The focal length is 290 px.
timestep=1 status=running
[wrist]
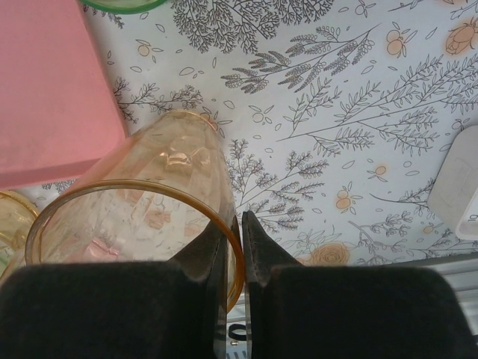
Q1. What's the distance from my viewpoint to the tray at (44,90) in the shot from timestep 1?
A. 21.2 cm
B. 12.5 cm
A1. A

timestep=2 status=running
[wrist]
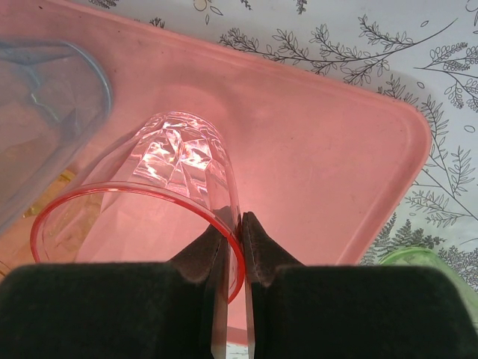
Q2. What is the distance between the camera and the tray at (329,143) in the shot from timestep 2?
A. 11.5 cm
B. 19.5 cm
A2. B

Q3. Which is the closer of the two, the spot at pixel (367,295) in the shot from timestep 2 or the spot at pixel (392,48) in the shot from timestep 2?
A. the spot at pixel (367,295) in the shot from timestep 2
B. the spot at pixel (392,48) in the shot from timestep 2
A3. A

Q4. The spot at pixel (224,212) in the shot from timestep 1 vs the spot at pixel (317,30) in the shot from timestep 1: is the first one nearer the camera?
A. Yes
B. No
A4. A

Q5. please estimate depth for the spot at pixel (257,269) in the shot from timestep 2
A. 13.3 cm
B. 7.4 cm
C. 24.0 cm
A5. B

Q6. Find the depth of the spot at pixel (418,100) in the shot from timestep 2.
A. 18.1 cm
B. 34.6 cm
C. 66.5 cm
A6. A

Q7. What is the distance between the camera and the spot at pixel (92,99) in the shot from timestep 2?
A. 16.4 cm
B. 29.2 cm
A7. A

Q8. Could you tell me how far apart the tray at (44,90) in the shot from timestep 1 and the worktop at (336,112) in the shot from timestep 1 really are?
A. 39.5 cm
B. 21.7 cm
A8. B

